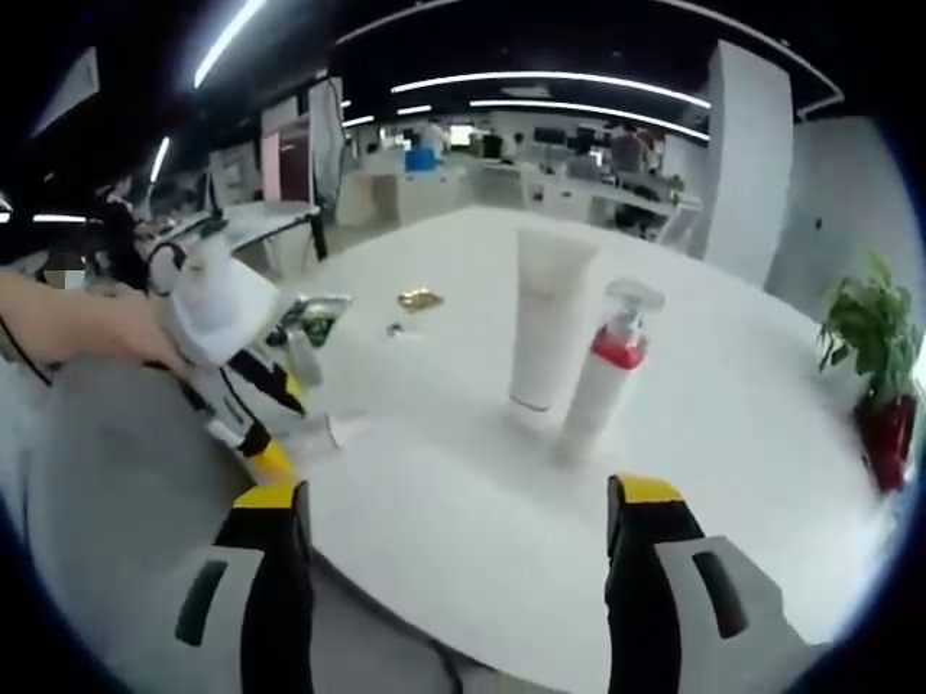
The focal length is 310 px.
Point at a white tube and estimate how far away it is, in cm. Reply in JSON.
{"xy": [554, 263], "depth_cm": 20.2}
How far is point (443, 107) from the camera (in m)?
3.809
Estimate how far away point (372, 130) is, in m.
4.063
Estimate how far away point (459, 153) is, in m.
4.241
